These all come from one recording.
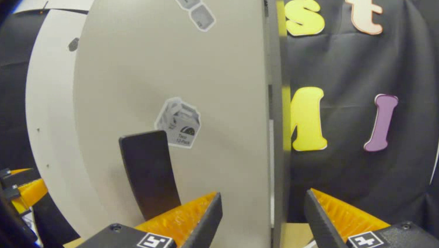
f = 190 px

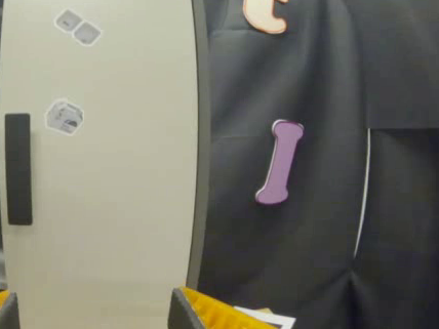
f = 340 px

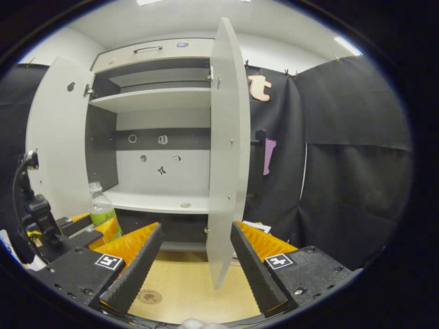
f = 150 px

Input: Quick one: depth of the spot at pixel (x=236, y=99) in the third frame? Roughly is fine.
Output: Approximately 19 centimetres.
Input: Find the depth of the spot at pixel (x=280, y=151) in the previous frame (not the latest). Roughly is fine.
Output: Its depth is about 106 centimetres.
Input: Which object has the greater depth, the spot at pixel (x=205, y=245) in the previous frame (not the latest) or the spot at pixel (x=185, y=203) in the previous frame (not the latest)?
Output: It would be the spot at pixel (x=205, y=245) in the previous frame (not the latest).
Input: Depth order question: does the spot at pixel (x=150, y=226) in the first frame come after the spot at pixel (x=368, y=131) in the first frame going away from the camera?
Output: Nope
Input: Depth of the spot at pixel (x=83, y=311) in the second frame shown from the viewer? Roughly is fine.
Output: 37 centimetres from the camera.
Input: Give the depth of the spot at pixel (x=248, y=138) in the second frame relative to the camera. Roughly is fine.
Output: It's about 102 centimetres away.
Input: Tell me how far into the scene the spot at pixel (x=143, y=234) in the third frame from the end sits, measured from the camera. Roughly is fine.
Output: That's 8 centimetres.
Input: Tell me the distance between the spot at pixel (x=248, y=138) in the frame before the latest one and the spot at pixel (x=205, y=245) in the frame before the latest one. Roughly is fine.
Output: Roughly 40 centimetres in a straight line.
